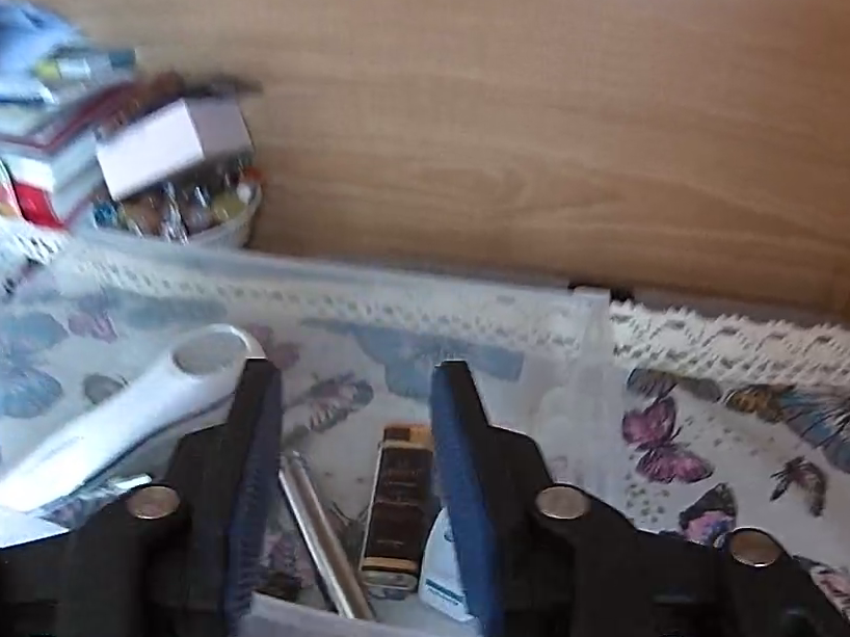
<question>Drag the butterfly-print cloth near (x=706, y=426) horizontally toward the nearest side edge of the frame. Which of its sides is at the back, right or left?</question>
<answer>left</answer>
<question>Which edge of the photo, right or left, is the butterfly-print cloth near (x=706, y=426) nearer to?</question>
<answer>right</answer>
